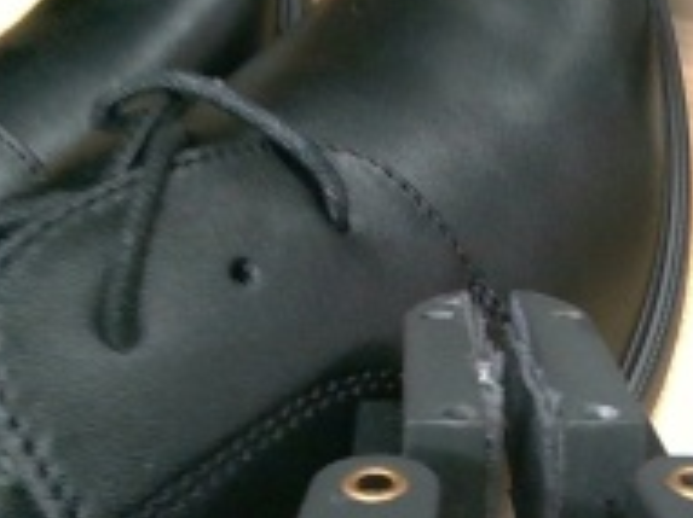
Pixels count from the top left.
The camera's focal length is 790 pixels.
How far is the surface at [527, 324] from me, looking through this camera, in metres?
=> around 0.093 metres
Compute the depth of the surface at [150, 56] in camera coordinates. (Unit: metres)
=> around 0.197 metres
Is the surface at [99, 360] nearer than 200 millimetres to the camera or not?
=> yep
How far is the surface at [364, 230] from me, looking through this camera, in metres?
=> around 0.117 metres
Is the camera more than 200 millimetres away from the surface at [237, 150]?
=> nope
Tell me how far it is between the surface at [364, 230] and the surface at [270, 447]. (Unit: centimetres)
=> around 3.4 centimetres
